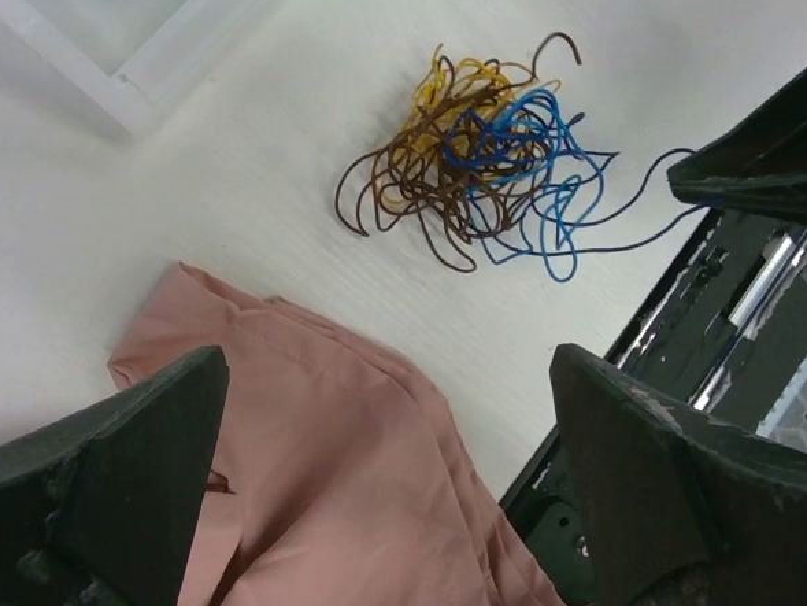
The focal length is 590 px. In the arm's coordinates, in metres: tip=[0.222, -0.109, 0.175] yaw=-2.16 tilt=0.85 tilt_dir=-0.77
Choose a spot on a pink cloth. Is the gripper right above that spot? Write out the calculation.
Pink cloth: pixel (326, 470)
Spot straight below the gripper: (328, 300)
Offset right in the image ≈ -0.004 m
Offset up in the image ≈ -0.087 m
Image right, in the arm's axes = (cos(yaw), sin(yaw)) = (cos(-2.16), sin(-2.16)) = (-0.556, -0.831)
Image up, in the arm's axes = (-sin(yaw), cos(yaw)) = (0.831, -0.556)
Move = offset right * image right + offset up * image up = -0.004 * (-0.556, -0.831) + (-0.087) * (0.831, -0.556) = (-0.070, 0.052) m
Target = tip + move = (0.222, -0.109) + (-0.070, 0.052) = (0.152, -0.057) m
Length of the move = sqrt((-0.070)^2 + 0.052^2) = 0.087 m
Lined up (within 0.02 m)? 0.087 >= 0.02, so no
